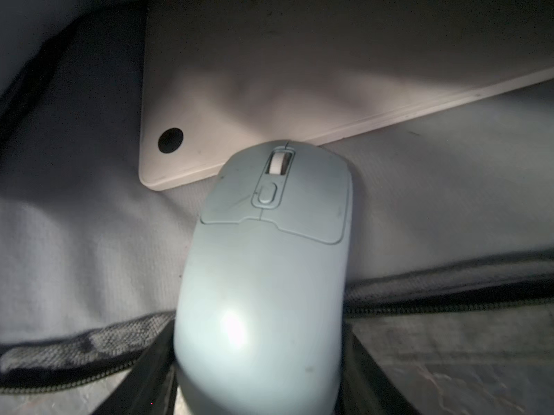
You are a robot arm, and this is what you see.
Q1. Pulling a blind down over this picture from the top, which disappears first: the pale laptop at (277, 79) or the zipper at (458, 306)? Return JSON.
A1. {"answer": "the pale laptop"}

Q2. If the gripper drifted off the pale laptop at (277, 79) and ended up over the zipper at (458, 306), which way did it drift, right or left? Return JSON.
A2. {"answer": "right"}

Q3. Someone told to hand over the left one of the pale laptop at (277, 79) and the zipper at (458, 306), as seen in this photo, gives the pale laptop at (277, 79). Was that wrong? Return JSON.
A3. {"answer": "no"}

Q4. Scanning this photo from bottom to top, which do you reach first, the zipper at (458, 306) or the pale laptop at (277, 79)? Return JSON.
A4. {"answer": "the zipper"}

